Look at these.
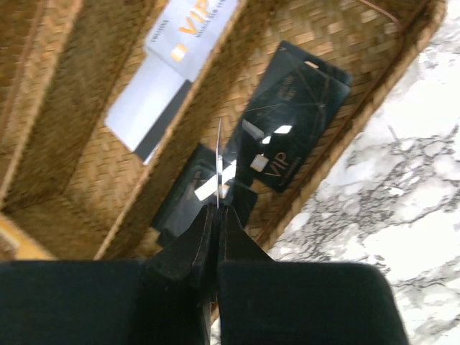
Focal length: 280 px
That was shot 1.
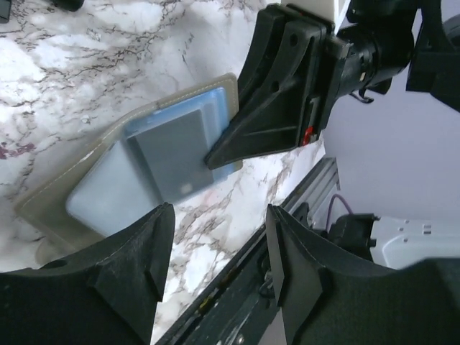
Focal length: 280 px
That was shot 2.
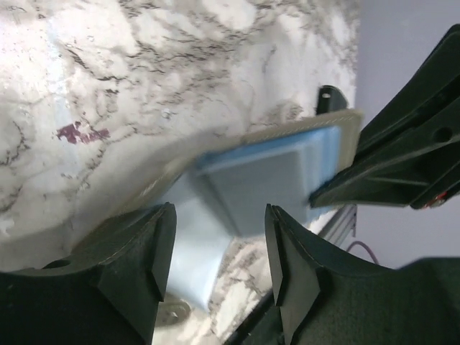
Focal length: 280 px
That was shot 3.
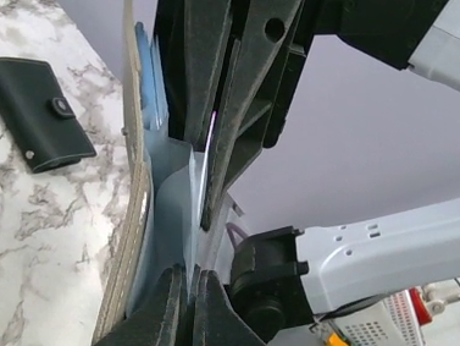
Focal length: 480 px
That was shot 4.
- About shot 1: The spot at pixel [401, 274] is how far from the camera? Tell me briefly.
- 20 centimetres, roughly.
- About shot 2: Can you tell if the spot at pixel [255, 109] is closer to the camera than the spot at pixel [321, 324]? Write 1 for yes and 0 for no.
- 0
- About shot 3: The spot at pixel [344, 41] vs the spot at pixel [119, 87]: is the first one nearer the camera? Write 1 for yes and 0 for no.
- 0
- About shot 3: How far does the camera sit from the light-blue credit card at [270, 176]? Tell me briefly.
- 15 centimetres or so.
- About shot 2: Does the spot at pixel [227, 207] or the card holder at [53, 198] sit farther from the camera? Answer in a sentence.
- I think the spot at pixel [227, 207].
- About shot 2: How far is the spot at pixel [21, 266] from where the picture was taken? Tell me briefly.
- 18 centimetres from the camera.
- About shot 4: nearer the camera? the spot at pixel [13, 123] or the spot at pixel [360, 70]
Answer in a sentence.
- The spot at pixel [13, 123] is nearer the lens.
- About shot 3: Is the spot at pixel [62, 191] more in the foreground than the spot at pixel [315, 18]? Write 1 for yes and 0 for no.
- 1
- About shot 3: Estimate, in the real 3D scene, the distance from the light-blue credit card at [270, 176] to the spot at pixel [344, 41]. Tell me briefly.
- About 44 centimetres apart.
